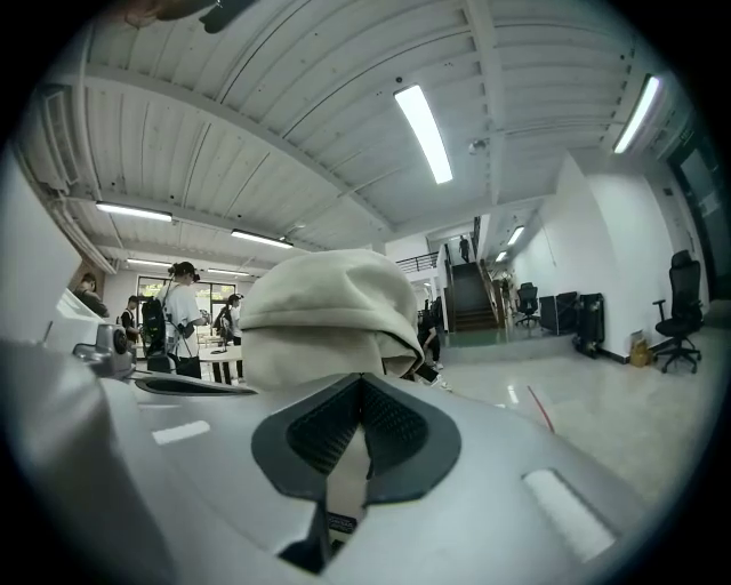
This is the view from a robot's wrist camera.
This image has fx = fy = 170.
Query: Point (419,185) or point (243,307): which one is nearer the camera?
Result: point (243,307)
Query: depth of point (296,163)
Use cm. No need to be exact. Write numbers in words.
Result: one hundred fifty-five centimetres
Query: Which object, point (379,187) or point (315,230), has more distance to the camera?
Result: point (315,230)
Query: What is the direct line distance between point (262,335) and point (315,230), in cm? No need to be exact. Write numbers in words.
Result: three hundred forty-four centimetres
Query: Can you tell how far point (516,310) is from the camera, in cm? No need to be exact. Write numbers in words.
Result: three hundred thirty-five centimetres
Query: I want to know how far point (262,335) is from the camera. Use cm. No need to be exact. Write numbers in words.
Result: twenty-three centimetres
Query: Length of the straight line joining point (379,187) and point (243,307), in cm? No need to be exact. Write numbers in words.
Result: two hundred sixty-five centimetres
